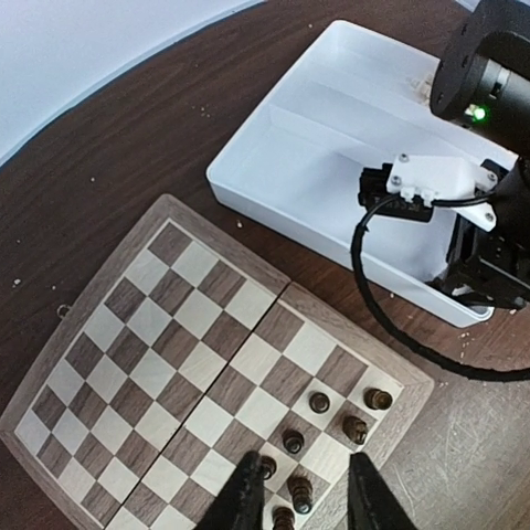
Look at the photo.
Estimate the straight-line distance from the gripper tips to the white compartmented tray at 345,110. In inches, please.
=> Estimated at 14.4 in.
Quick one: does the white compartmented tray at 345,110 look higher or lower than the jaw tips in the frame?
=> In the frame, the white compartmented tray at 345,110 appears higher than the jaw tips.
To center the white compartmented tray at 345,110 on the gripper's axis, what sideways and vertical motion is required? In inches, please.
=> Move 1.6 in to the right and 3.7 in up.
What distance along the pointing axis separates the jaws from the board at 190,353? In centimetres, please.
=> About 16.4 cm along the axis.
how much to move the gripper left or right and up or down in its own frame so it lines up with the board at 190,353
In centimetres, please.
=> In the tool frame, pointing the fingers straight at the board at 190,353 calls for a shift of 9.0 cm to the left and 8.3 cm down.
